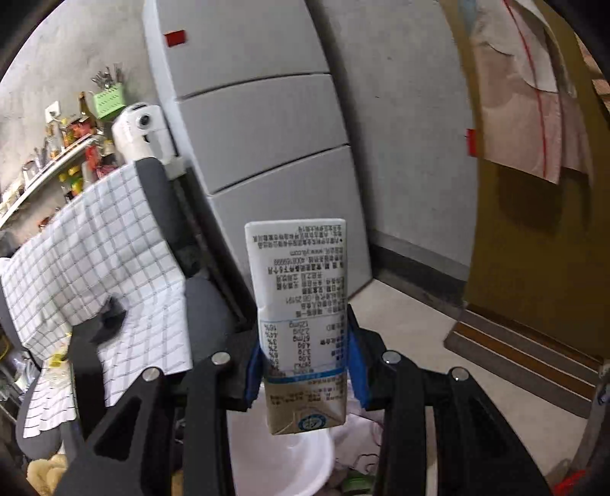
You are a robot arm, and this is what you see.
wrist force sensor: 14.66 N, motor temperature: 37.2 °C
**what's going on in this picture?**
a black gripper is holding a printed carton upside down in a room with a big grey fridge, a shelf of bottles and a cloth-covered surface.

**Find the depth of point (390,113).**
62.7 centimetres

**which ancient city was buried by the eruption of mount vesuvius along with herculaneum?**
it was pompeii.

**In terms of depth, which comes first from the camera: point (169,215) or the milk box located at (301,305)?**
The milk box located at (301,305)

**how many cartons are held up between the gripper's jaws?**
there's just one.

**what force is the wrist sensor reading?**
the wrist force sensor reads 14.66 N.

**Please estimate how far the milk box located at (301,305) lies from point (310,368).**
3.0 centimetres

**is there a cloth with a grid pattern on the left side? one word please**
yes

